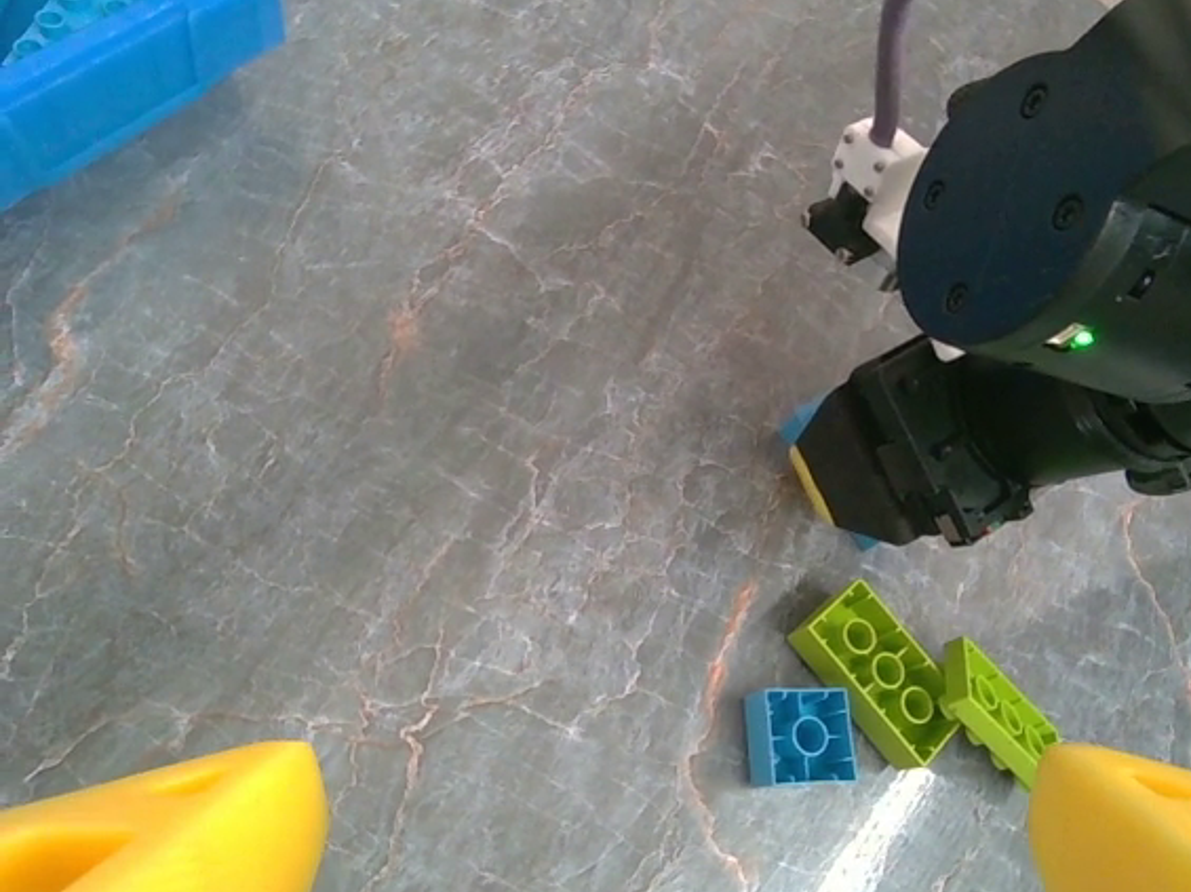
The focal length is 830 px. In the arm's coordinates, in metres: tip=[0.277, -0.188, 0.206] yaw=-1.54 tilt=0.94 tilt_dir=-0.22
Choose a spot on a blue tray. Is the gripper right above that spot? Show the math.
Blue tray: pixel (91, 91)
Spot straight below the gripper: (482, 838)
Gap right in the picture ≈ -0.154 m
Gap up in the picture ≈ 0.223 m
Picture right, in the arm's axes = (cos(yaw), sin(yaw)) = (cos(-1.54), sin(-1.54)) = (0.031, -1.000)
Picture up, in the arm's axes = (-sin(yaw), cos(yaw)) = (1.000, 0.031)
Move = gap right × picture right + gap up × picture up = -0.154 × (0.031, -1.000) + 0.223 × (1.000, 0.031) = (0.218, 0.161) m
New position = tip + move = (0.277, -0.188) + (0.218, 0.161) = (0.495, -0.027) m
Length of the move = √(0.218² + 0.161²) = 0.271 m
Lined up (within 0.02 m)? 0.271 ≥ 0.02, so no
